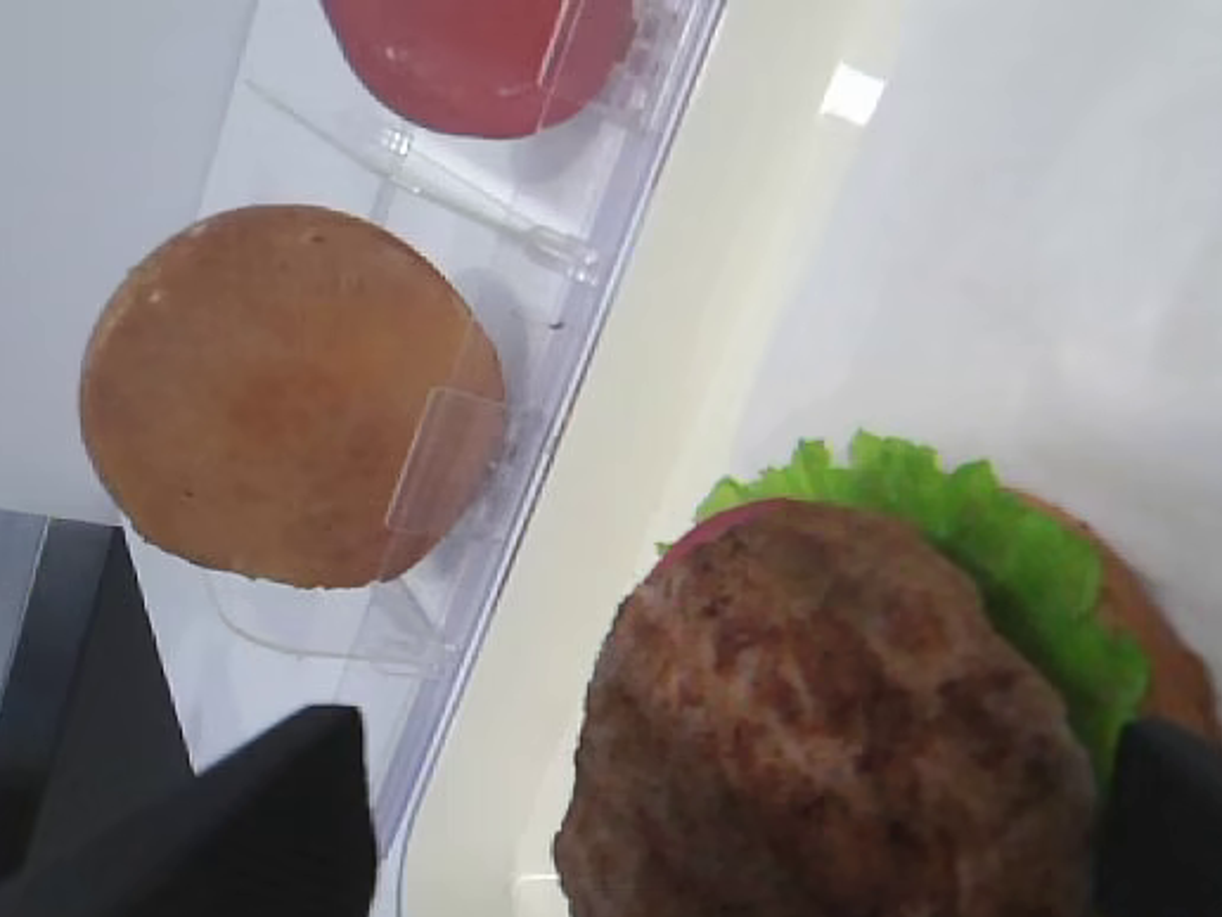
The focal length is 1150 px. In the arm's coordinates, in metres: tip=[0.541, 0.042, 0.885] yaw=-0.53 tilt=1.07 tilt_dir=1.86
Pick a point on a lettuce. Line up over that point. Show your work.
Lettuce: pixel (1036, 569)
Going straight down, the gripper lands at: (797, 772)
Offset right in the image ≈ 0.007 m
Offset up in the image ≈ 0.026 m
Image right, in the arm's axes = (cos(yaw), sin(yaw)) = (cos(-0.53), sin(-0.53)) = (0.863, -0.506)
Image up, in the arm's axes = (-sin(yaw), cos(yaw)) = (0.506, 0.863)
Move = offset right × image right + offset up × image up = 0.007 × (0.863, -0.506) + 0.026 × (0.506, 0.863) = (0.019, 0.019) m
Goal = tip + move = (0.541, 0.042) + (0.019, 0.019) = (0.560, 0.061) m
Distance to move = √(0.019² + 0.019²) = 0.027 m
Lined up before the move (within 0.02 m)? 0.027 ≥ 0.02, so no
